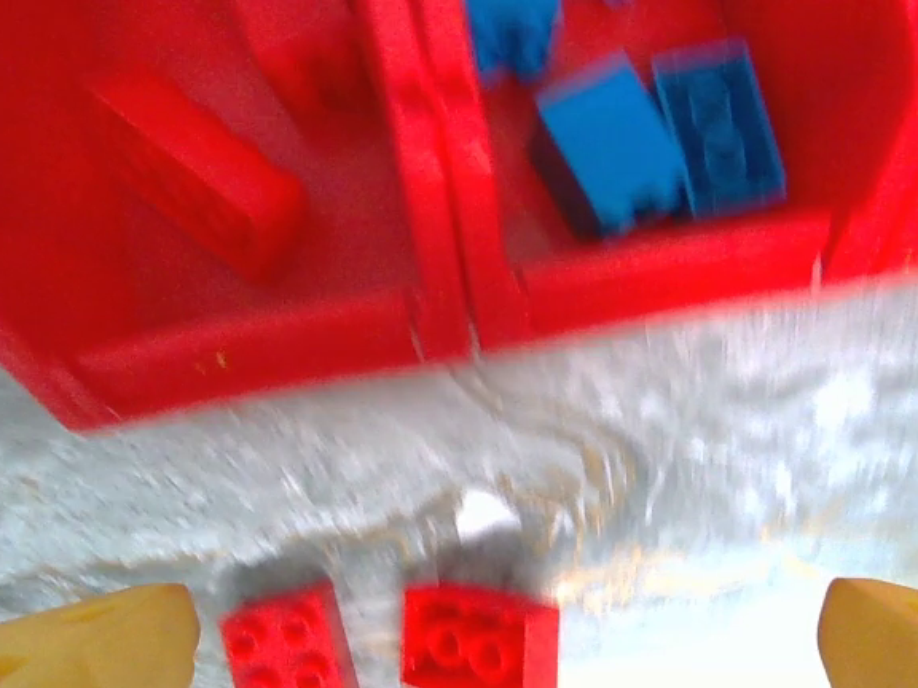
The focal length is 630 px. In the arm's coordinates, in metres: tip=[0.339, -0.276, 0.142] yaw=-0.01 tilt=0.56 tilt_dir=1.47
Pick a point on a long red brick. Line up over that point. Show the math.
Long red brick: pixel (292, 687)
Going straight down, the gripper lands at: (484, 525)
Error right in the picture ≈ -0.059 m
Error up in the picture ≈ -0.046 m
Picture right, in the arm's axes = (cos(yaw), sin(yaw)) = (cos(-0.01), sin(-0.01)) = (1.000, -0.010)
Picture up, in the arm's axes = (-sin(yaw), cos(yaw)) = (0.010, 1.000)
Move = error right · picture right + error up · picture up = -0.059 · (1.000, -0.010) + (-0.046) · (0.010, 1.000) = (-0.059, -0.045) m
Goal = tip + move = (0.339, -0.276) + (-0.059, -0.045) = (0.280, -0.321) m
Distance to move = √((-0.059)² + (-0.045)²) = 0.074 m
Lined up already (within 0.02 m)? 0.074 ≥ 0.02, so no
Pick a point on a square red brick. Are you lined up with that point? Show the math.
Square red brick: pixel (480, 650)
Going straight down, the gripper lands at: (484, 525)
Error right in the picture ≈ -0.002 m
Error up in the picture ≈ -0.035 m
Picture right, in the arm's axes = (cos(yaw), sin(yaw)) = (cos(-0.01), sin(-0.01)) = (1.000, -0.010)
Picture up, in the arm's axes = (-sin(yaw), cos(yaw)) = (0.010, 1.000)
Move = error right · picture right + error up · picture up = -0.002 · (1.000, -0.010) + (-0.035) · (0.010, 1.000) = (-0.002, -0.035) m
Goal = tip + move = (0.339, -0.276) + (-0.002, -0.035) = (0.337, -0.311) m
Distance to move = √((-0.002)² + (-0.035)²) = 0.035 m
Lined up (within 0.02 m)? 0.035 ≥ 0.02, so no
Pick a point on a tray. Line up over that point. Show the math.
Tray: pixel (266, 341)
Going straight down, the gripper lands at: (484, 525)
Error right in the picture ≈ -0.061 m
Error up in the picture ≈ 0.055 m
Picture right, in the arm's axes = (cos(yaw), sin(yaw)) = (cos(-0.01), sin(-0.01)) = (1.000, -0.010)
Picture up, in the arm's axes = (-sin(yaw), cos(yaw)) = (0.010, 1.000)
Move = error right · picture right + error up · picture up = -0.061 · (1.000, -0.010) + 0.055 · (0.010, 1.000) = (-0.060, 0.056) m
Goal = tip + move = (0.339, -0.276) + (-0.060, 0.056) = (0.279, -0.220) m
Distance to move = √((-0.060)² + 0.056²) = 0.082 m
Lined up already (within 0.02 m)? 0.082 ≥ 0.02, so no
